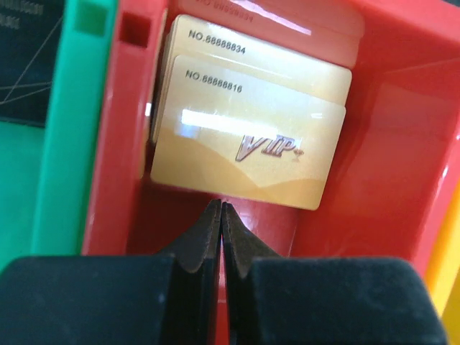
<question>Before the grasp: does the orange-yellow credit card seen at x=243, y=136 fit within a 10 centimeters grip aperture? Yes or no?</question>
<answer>Yes</answer>
